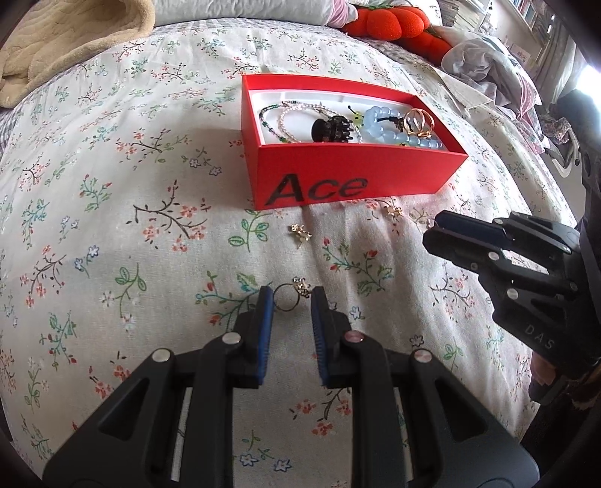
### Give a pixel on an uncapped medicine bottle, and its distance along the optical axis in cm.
I don't see an uncapped medicine bottle.

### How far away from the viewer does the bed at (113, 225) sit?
It's about 12.1 cm away.

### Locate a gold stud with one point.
(301, 232)

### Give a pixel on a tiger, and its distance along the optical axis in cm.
This image doesn't seem to have a tiger in it.

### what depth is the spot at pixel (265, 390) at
10.1 cm.

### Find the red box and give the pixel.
(357, 176)

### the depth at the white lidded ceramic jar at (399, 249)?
I can't spot any white lidded ceramic jar.

